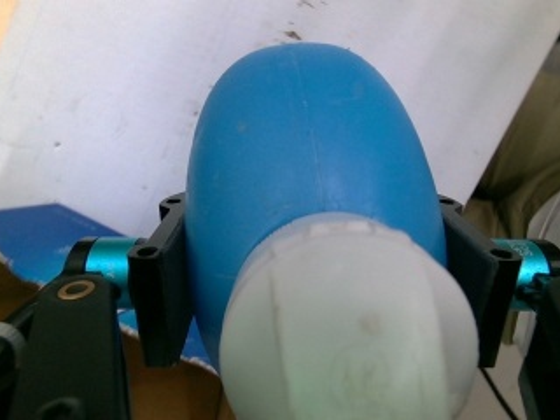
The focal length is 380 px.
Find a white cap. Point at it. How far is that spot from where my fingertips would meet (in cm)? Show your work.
Where the fingertips would meet: at (305, 235), depth ≈ 11.4 cm
White cap: at (350, 343), depth ≈ 5.3 cm
Ahead = object depth − fingertip depth = 5.3 − 11.4 = -6.1 cm
Right of the fingertips ≈ 0.1 cm
Down from the fingertips ≈ 1.1 cm
Straight-line distance = √(ahead² + right² + down²) = √((-6.1)² + 0.1² + 1.1²) = 6.2 cm
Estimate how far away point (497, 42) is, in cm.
37.8
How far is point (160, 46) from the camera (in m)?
0.381
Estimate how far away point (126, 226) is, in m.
0.402
